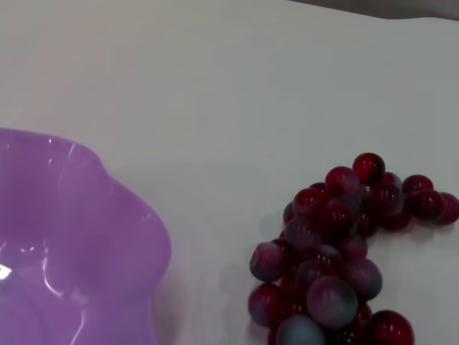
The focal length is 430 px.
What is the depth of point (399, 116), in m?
0.335
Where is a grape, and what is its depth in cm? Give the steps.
Pixel: (330, 300)
Opposite edges: (306, 302), (357, 302)
Size in pixels = 357 - 306 = 51 px
True size ≈ 2.1 cm
Distance from the camera = focal length · true size / size in pixels = 430 · 2.1 / 51 = 17.7 cm
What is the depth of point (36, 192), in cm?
23.6
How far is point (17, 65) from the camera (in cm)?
37.3
